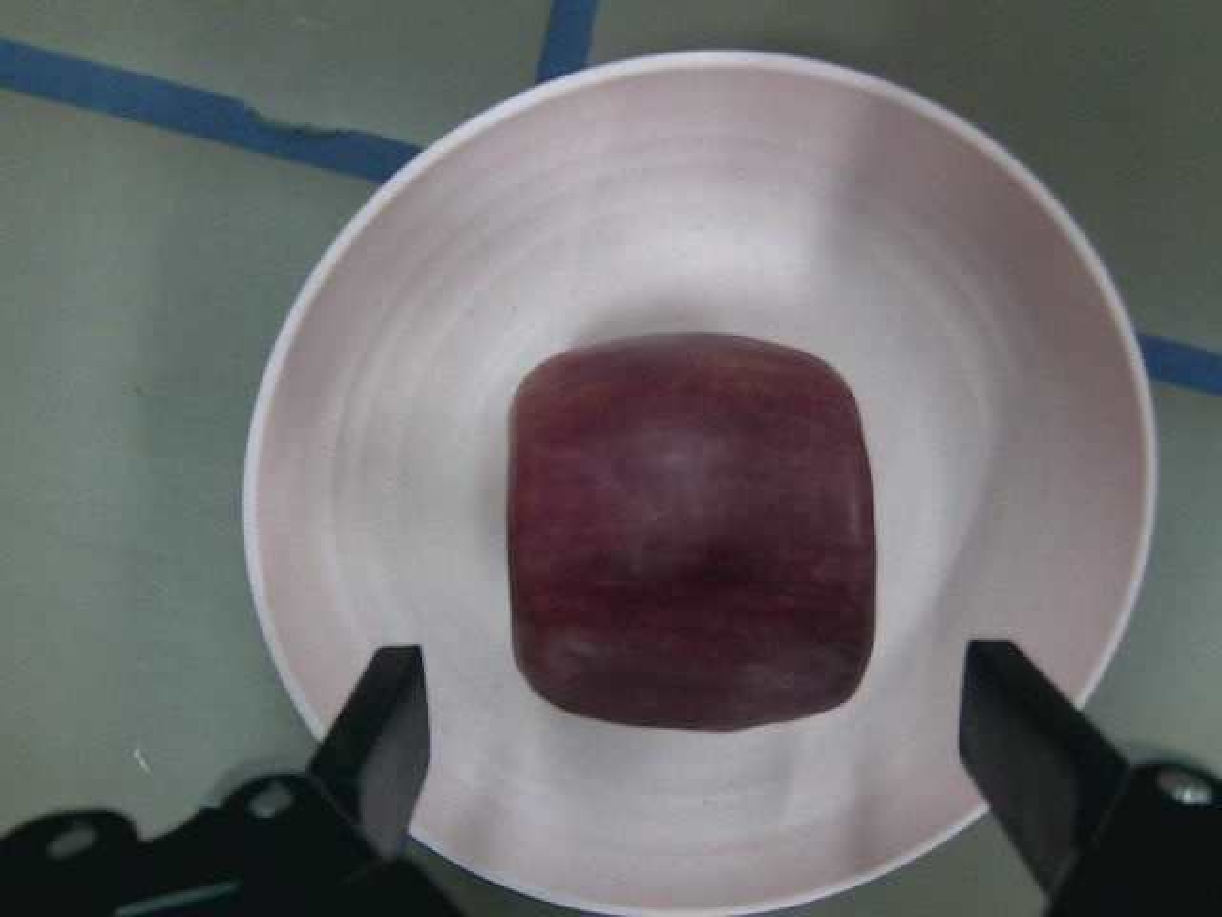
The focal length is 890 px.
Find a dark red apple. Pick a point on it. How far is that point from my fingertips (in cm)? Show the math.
Where the fingertips would meet: pixel (690, 672), depth ≈ 15.9 cm
Dark red apple: pixel (694, 497), depth ≈ 13.4 cm
Forward = object depth − fingertip depth = 13.4 − 15.9 = -2.5 cm
Right of the fingertips ≈ -0.1 cm
Down from the fingertips ≈ -3.2 cm
Straight-line distance = √(forward² + right² + down²) = √((-2.5)² + (-0.1)² + (-3.2)²) = 4.1 cm
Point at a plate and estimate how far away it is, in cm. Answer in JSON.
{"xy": [795, 201], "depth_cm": 19.2}
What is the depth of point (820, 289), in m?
0.201
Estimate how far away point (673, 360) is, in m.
0.147
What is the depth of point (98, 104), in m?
0.187
